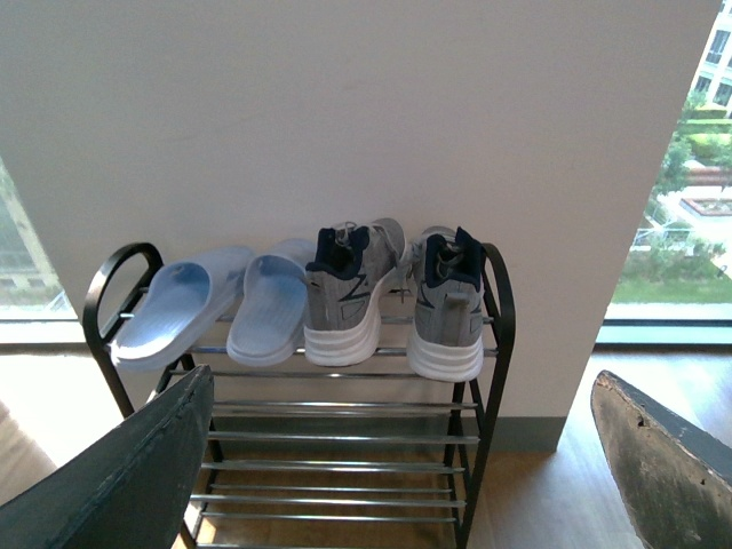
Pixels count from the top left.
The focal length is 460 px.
1. Which is the closer of the two, the spot at 673,467 or the spot at 277,244?
The spot at 673,467.
2. How far back from the lens is the spot at 548,471? (in cm)
97 centimeters.
3. How far from the camera would you say the spot at 444,34 is? (in cm)
50 centimeters.
4. From the camera, how far is the spot at 93,424? (in cm)
110 centimeters.
5. Give me the depth of the spot at 293,92. (in cm)
55 centimeters.
6. At what distance from the camera does the spot at 156,44 appear? (in cm)
52 centimeters.
